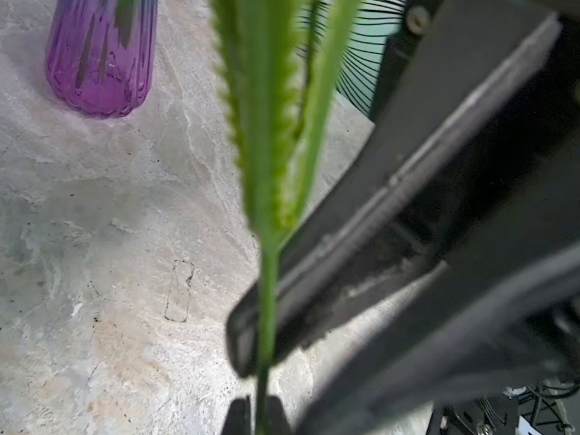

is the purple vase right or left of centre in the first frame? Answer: Left.
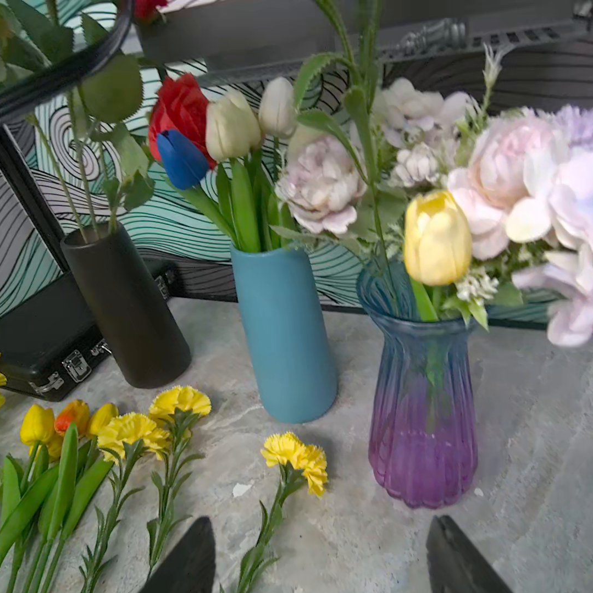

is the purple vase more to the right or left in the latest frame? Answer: Right.
